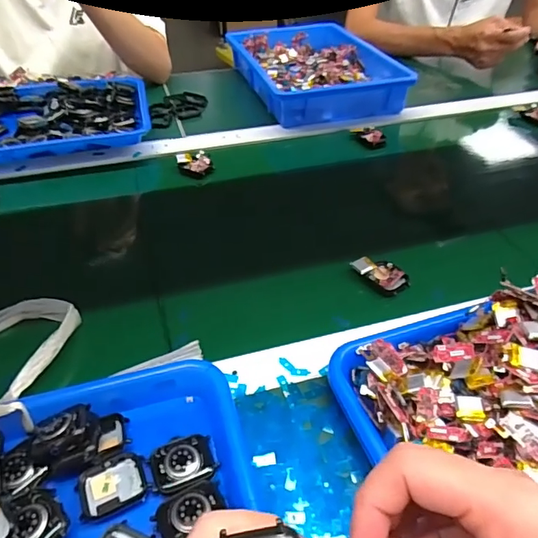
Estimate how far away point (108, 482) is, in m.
0.33
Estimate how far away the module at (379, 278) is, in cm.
50.6
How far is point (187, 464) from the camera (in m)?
0.34
